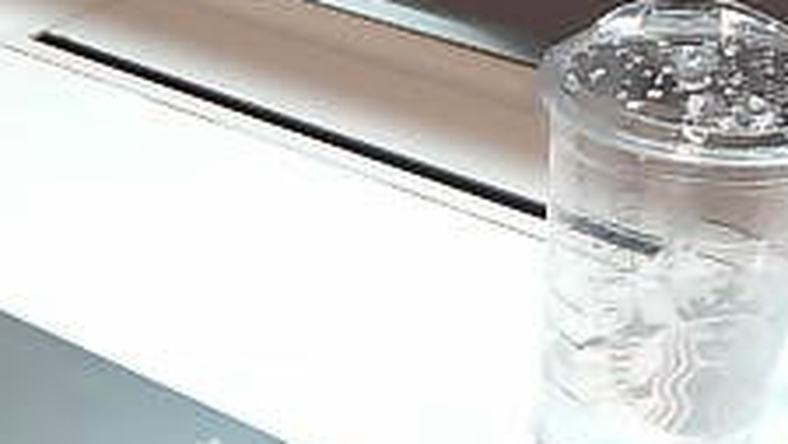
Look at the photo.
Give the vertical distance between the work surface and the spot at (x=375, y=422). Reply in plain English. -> Measured up from the work surface, the spot at (x=375, y=422) is at 0.0 in.
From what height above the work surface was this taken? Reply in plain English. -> The camera is 12.9 in above the work surface.
